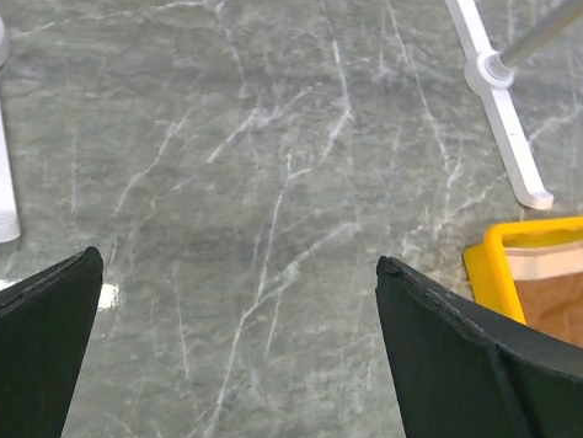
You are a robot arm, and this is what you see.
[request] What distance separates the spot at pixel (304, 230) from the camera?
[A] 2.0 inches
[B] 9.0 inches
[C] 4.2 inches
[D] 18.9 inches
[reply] [D]
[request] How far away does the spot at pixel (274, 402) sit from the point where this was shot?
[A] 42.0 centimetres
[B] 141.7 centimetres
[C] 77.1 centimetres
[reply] [A]
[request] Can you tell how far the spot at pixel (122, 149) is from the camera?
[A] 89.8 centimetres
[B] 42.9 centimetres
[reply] [B]
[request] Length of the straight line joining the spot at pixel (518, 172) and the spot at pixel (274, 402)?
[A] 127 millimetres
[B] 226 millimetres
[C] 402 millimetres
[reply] [C]
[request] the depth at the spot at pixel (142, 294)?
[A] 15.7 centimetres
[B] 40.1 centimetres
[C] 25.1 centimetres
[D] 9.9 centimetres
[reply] [B]
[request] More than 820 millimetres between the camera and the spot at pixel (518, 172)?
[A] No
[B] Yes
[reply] [A]
